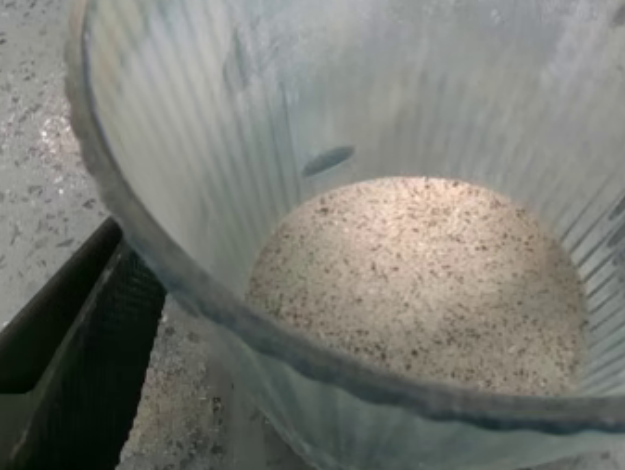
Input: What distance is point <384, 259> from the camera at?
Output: 16.3 cm
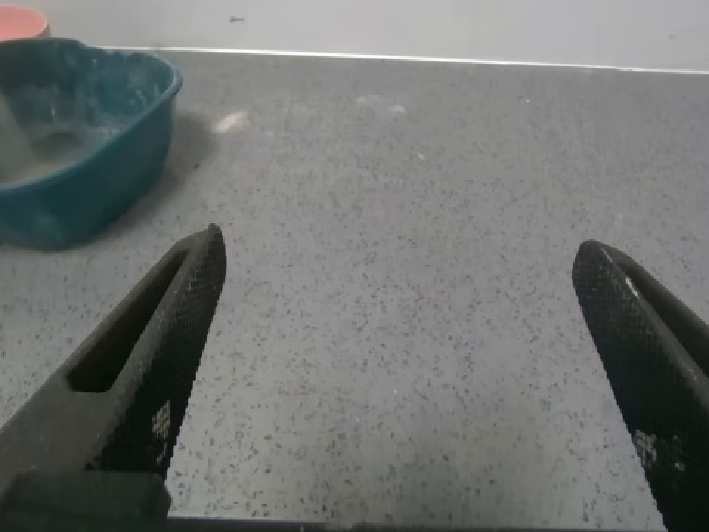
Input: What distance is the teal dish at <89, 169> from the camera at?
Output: 31.6 cm
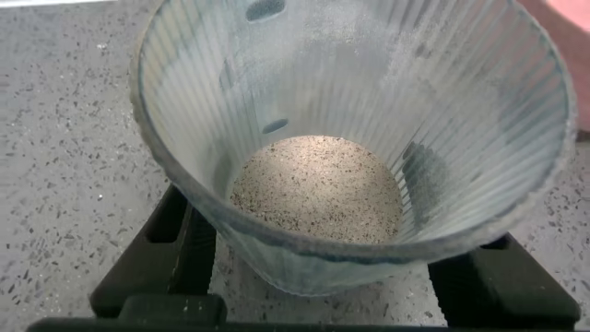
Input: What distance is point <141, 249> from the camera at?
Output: 7.4 cm
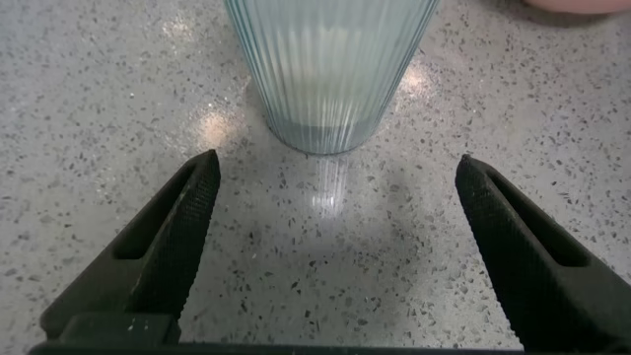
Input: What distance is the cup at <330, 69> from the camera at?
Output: 11.0 cm
